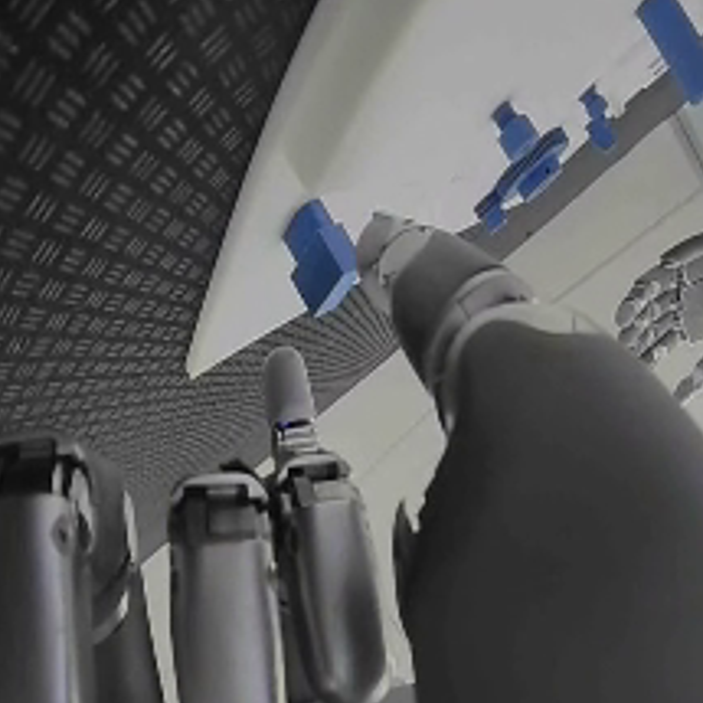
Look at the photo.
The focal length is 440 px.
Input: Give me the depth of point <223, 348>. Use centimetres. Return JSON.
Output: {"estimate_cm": 20.7}
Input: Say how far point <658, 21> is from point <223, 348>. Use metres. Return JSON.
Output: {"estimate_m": 0.210}
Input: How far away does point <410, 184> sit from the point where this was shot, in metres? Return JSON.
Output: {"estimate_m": 0.174}
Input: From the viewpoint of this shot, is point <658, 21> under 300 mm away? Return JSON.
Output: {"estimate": true}
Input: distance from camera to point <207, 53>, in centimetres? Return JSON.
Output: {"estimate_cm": 8.3}
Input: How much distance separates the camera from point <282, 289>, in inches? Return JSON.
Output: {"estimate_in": 7.9}
